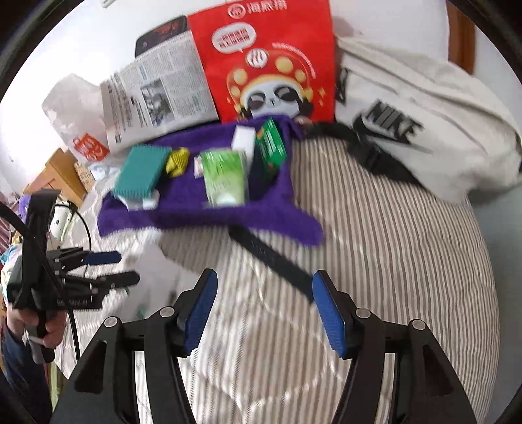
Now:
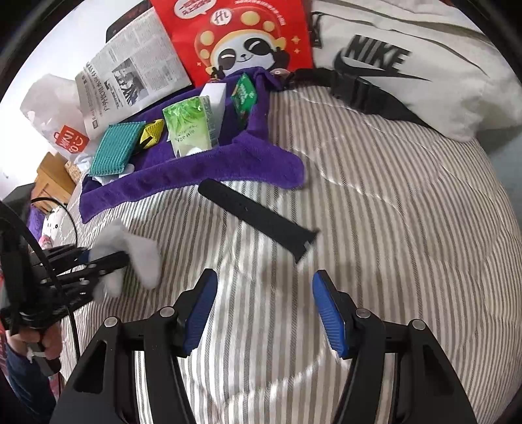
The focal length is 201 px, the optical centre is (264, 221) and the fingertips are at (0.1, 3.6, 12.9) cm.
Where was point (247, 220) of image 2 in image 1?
[272, 267]
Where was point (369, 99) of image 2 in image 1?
[380, 164]
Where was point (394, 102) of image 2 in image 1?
[401, 170]
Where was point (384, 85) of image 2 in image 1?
[395, 151]
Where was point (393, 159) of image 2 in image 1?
[391, 223]
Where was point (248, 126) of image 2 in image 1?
[278, 185]
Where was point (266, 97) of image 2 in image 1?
[291, 149]
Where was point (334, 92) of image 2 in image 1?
[350, 150]
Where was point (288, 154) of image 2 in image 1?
[311, 218]
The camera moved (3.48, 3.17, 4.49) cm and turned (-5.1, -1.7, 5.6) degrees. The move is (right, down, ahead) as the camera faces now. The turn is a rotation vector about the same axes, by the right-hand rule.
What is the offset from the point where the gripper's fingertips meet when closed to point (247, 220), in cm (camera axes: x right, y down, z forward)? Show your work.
Same point in image 1: (272, 267)
Lens distortion: small
With the camera's turn undone = (272, 267) rotated by (5.1, 1.7, -5.6) degrees = (281, 247)
Parallax in x = 281 - 247 = 34 px
Pixels from centre = 281 - 264 = 17 px
Depth = (focal length * move right - pixels from centre * move ahead) / parallax = (201 * 3.48 - 17 * 4.49) / 34 = (699.48 - 76.33) / 34 = 623.15 / 34 = 18.3 cm
Right of the camera = (x - centre x) * depth / focal length = (247 - 264) * 18.3 / 201 = -1.5 cm
Down from the camera = (y - centre y) * depth / focal length = (220 - 221) * 18.3 / 201 = -0.1 cm
From the fingertips = (right, down, depth) - fingertips = (-1.5, -0.1, 18.3) - (0.1, 3.6, 12.9) = (-1.6, -3.7, 5.4) cm
Between the fingers? no
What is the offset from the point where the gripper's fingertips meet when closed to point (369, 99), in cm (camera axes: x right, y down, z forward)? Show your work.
Same point in image 1: (380, 164)
Lens distortion: too large to triangulate
Depth ~ 19.1 cm
Right of the camera ~ 13.1 cm
Down from the camera ~ -15.2 cm
From the fingertips = (right, down, depth) - fingertips = (13.1, -15.2, 19.1) - (0.1, 3.6, 12.9) = (13.0, -18.8, 6.2) cm
Between the fingers? no
